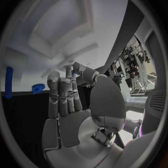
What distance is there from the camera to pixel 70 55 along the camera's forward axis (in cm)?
9.7

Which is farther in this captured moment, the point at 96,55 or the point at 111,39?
the point at 96,55

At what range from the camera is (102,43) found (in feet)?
0.294

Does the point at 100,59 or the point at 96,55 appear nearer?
the point at 96,55

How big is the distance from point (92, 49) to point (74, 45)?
0.042 metres

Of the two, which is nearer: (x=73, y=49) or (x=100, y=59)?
(x=73, y=49)

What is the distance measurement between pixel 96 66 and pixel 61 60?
0.175 meters

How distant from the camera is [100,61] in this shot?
18.7 cm

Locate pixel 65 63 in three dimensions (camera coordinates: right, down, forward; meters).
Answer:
(-0.043, -0.041, 0.112)

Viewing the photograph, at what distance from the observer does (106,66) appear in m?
0.284

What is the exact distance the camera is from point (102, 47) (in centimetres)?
10.4

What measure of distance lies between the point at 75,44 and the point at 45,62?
0.239 ft

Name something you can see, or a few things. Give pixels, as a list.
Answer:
- small blue gear (37, 87)
- blue peg (8, 82)

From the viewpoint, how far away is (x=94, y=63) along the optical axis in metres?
0.176

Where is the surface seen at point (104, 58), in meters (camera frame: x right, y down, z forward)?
(0.087, -0.081, 0.167)

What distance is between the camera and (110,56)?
0.168 metres

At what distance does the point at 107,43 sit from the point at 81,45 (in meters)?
0.067

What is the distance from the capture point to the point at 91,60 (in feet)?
0.480
